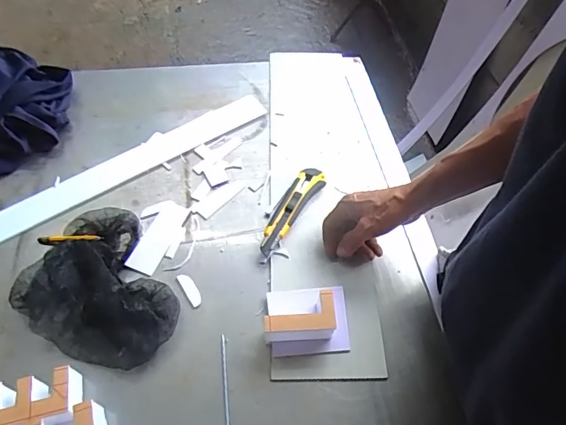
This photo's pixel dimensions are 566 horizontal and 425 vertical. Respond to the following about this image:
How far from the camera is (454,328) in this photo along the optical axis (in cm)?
38.6

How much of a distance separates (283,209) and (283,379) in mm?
230

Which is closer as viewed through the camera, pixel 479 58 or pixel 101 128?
pixel 101 128

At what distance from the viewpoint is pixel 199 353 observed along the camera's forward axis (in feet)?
1.714

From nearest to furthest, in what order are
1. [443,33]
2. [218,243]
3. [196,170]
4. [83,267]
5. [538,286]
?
[538,286] → [83,267] → [218,243] → [196,170] → [443,33]

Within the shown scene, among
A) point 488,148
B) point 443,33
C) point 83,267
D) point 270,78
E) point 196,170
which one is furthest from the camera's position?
point 443,33

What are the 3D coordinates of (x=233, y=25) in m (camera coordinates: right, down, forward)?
(-0.249, -0.943, 2.200)

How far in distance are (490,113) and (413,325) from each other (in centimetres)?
104.7

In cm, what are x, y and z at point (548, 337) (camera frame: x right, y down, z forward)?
(17.5, 8.2, 28.3)

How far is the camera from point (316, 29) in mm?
2280

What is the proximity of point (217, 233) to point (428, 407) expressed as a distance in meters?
0.347

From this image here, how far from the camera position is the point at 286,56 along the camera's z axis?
0.842 meters

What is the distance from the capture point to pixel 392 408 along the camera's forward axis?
49.7cm

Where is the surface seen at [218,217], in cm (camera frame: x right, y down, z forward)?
(-9.3, 0.7, 63.5)

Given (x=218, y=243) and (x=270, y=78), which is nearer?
(x=218, y=243)

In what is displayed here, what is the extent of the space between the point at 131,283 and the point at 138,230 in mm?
91

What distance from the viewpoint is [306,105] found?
2.527ft

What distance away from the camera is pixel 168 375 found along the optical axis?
50.5cm

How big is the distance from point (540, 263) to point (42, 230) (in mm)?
601

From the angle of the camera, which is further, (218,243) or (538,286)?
(218,243)

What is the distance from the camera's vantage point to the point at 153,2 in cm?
228.0

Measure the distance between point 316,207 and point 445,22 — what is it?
1387mm

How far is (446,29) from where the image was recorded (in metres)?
1.681
